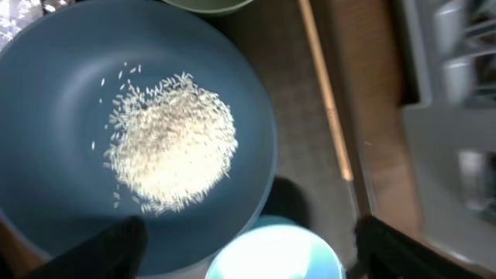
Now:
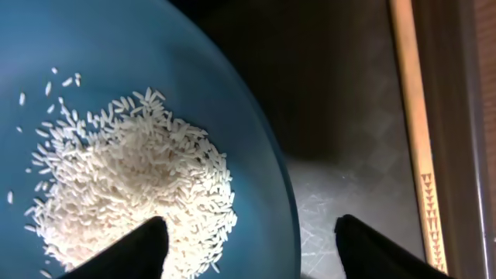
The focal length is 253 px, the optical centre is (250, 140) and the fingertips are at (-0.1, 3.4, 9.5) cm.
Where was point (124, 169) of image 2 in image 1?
[173, 117]
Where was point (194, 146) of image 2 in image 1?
[211, 103]
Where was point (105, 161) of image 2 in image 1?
[159, 114]
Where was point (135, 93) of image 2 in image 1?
[175, 74]
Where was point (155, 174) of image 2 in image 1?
[193, 117]
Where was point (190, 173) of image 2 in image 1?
[210, 117]
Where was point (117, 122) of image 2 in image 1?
[165, 91]
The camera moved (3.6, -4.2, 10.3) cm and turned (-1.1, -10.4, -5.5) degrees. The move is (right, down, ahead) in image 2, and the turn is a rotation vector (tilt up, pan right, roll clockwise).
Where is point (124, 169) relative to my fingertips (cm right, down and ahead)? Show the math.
In image 1: (173, 117)
Lens distortion: small
Without the rotation = (173, 117) rotated by (1.1, 10.4, 5.5) degrees = (224, 108)
Shift in x = 224 - 124 = 100 px
Pixels from centre = 224 - 250 = -26 px
Depth = (focal length * move right - pixels from centre * move ahead) / shift = (253 * 3.6 - (-26) * 10.3) / 100 = (910.8 - (-267.8)) / 100 = 1178.6 / 100 = 11.8 cm
Right of the camera = (x - centre x) * depth / focal length = (124 - 250) * 11.8 / 253 = -5.9 cm
Down from the camera = (y - centre y) * depth / focal length = (169 - 140) * 11.8 / 253 = 1.4 cm
Offset = (right, down, depth) - fingertips = (-5.9, 1.4, 11.8) - (-0.1, 3.4, 9.5) = (-5.8, -2.0, 2.3) cm
If I closed now, would that point be between the fingertips? no
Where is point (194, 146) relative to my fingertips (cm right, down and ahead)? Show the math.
In image 1: (211, 103)
Lens distortion: small
Without the rotation = (211, 103) rotated by (1.1, 10.4, 5.5) degrees = (261, 97)
Shift in x = 261 - 194 = 67 px
Pixels from centre = 261 - 250 = 11 px
Depth = (focal length * move right - pixels from centre * move ahead) / shift = (253 * 3.6 - 11 * 10.3) / 67 = (910.8 - 113.3) / 67 = 797.5 / 67 = 11.9 cm
Right of the camera = (x - centre x) * depth / focal length = (194 - 250) * 11.9 / 253 = -2.6 cm
Down from the camera = (y - centre y) * depth / focal length = (146 - 140) * 11.9 / 253 = 0.3 cm
Offset = (right, down, depth) - fingertips = (-2.6, 0.3, 11.9) - (-0.1, 3.4, 9.5) = (-2.5, -3.1, 2.4) cm
If I closed now, would that point be between the fingertips? no
